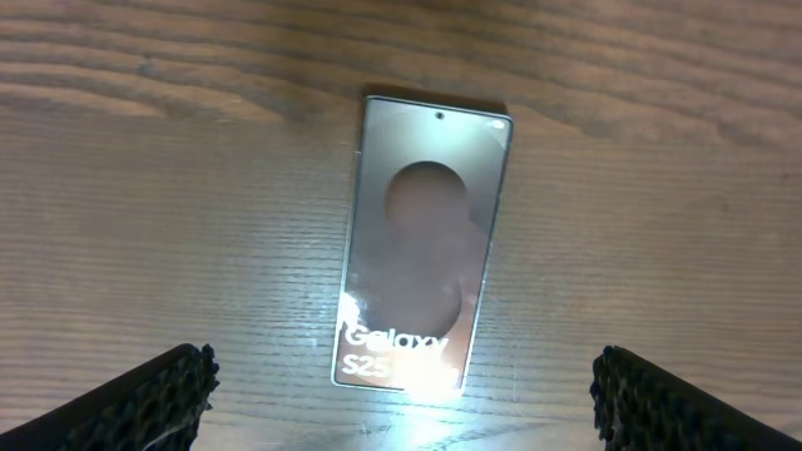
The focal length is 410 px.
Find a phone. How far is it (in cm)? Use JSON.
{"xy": [435, 145], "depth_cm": 20.8}
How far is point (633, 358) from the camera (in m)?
0.09
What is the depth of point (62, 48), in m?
0.19
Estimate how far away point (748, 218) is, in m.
0.24
